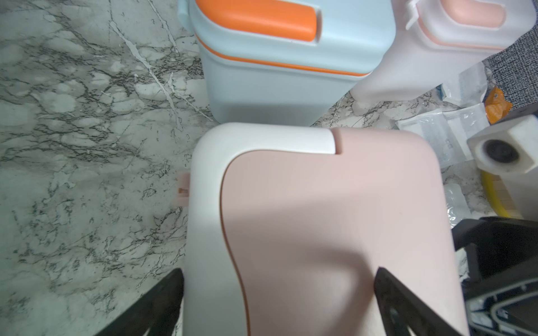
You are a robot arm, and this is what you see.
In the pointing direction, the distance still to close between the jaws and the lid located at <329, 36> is 8.5 centimeters.
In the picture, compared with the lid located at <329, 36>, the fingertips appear lower.
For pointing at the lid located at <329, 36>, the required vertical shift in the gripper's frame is up.
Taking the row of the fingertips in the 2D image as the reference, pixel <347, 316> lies below it.
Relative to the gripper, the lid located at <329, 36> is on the right.
